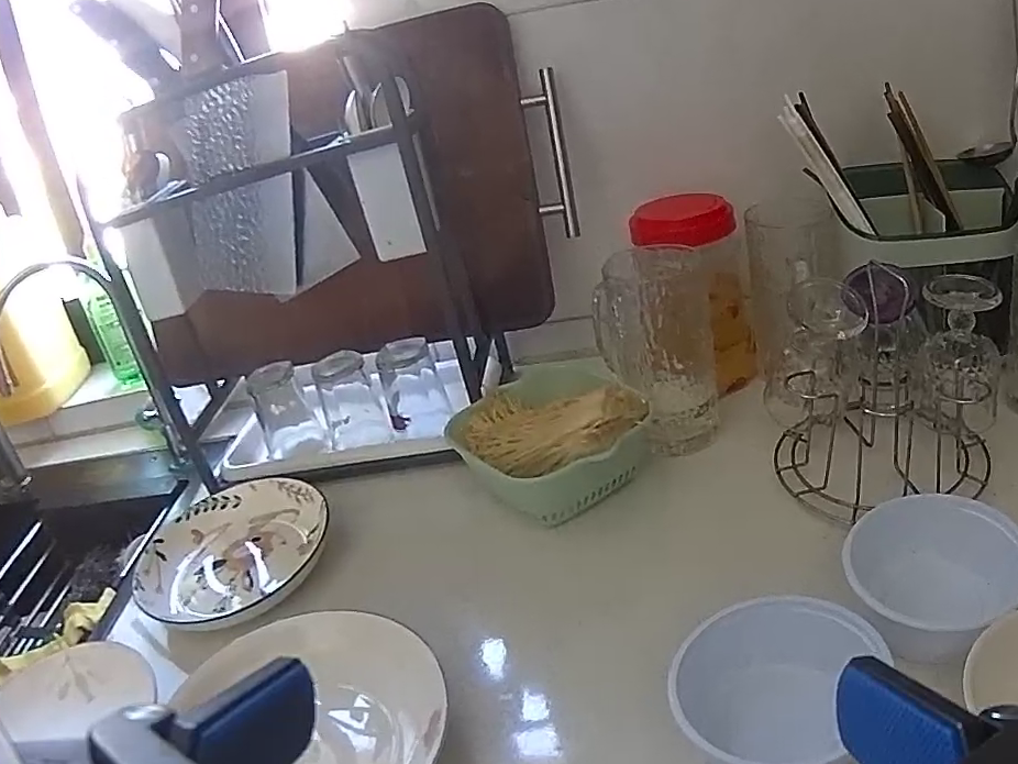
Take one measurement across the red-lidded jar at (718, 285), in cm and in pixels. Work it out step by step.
Actual size ≈ 16.2 cm
Opposite edges: (666, 197), (756, 350)
Size in pixels = sqrt((756 - 666)^2 + (350 - 197)^2) = 178 px
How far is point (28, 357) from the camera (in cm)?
86.4
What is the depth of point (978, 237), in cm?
59.9
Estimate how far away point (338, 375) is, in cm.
72.2
